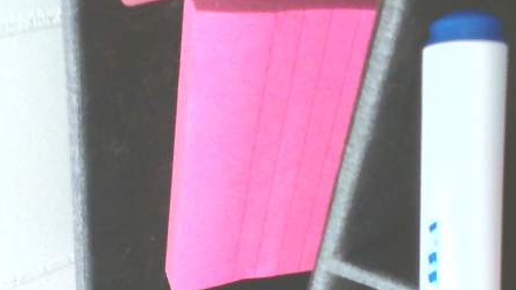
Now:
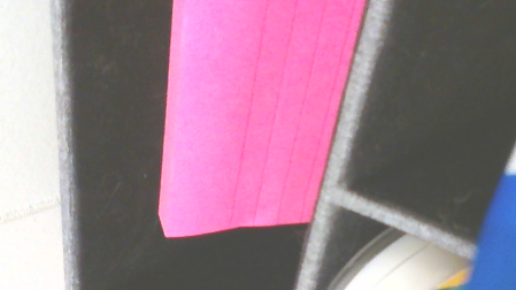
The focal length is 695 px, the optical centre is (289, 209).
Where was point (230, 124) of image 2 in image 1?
[231, 191]
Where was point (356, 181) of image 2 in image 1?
[350, 252]
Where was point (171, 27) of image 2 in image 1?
[176, 108]
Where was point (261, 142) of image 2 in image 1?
[260, 204]
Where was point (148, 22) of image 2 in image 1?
[156, 105]
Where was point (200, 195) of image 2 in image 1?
[204, 254]
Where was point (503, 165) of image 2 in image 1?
hidden
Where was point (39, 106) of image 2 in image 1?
[54, 179]
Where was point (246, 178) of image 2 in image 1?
[246, 237]
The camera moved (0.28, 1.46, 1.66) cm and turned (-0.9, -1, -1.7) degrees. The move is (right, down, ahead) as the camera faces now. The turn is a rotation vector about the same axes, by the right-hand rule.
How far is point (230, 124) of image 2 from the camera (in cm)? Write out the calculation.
Match in image 1: (231, 191)
Lens distortion: small
With the camera's turn undone = (231, 191) rotated by (0.9, 1, 1.7) degrees = (244, 179)
Shift in y = 179 - 124 = 55 px
Pixels from centre = 179 - 209 = -30 px
Depth = (focal length * move down - pixels from centre * move ahead) / shift = (695 * 1.46 - (-30) * 1.66) / 55 = (1014.7 - (-49.8)) / 55 = 1064.5 / 55 = 19.4 cm
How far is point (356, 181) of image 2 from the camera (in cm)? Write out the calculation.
Match in image 1: (350, 252)
Lens distortion: small
With the camera's turn undone = (350, 252) rotated by (0.9, 1, 1.7) degrees = (361, 243)
Shift in y = 243 - 181 = 62 px
Pixels from centre = 243 - 209 = 34 px
Depth = (focal length * move down - pixels from centre * move ahead) / shift = (695 * 1.46 - 34 * 1.66) / 62 = (1014.7 - 56.44) / 62 = 958.26 / 62 = 15.5 cm
